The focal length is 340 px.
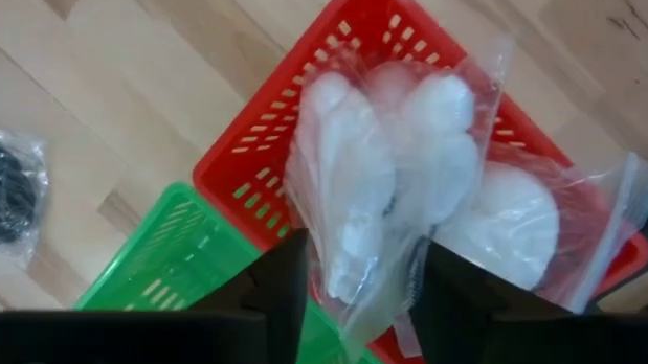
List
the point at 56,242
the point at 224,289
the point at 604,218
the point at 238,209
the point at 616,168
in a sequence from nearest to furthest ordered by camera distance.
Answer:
the point at 224,289, the point at 604,218, the point at 238,209, the point at 616,168, the point at 56,242

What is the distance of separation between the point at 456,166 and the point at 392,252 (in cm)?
3.3

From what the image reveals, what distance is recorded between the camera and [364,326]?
0.307 feet

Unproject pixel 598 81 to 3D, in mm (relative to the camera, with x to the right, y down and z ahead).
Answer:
(133, -49, 165)

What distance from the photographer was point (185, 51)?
0.192 metres

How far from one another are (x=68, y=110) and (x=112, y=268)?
11.4cm

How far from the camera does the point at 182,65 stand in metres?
0.194

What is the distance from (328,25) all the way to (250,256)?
0.151 meters

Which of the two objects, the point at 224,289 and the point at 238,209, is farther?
the point at 238,209

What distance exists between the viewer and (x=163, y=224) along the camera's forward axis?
16.9 centimetres

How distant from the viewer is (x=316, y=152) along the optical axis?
0.108 metres

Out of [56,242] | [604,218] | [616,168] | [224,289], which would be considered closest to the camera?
[224,289]

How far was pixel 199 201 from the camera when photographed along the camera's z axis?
15.0 cm

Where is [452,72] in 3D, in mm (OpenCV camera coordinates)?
(42, -35, 111)

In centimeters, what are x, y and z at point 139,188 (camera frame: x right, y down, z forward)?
(-12.0, 0.4, 22.0)

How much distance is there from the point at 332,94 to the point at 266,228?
68mm

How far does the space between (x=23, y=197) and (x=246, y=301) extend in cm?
25.5

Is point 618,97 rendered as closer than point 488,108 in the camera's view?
No

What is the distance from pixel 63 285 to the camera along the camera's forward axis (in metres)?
0.252

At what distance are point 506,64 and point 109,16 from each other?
0.713 feet

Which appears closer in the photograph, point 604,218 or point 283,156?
point 604,218

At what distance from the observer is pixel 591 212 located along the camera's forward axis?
4.27 inches

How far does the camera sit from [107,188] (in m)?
0.224
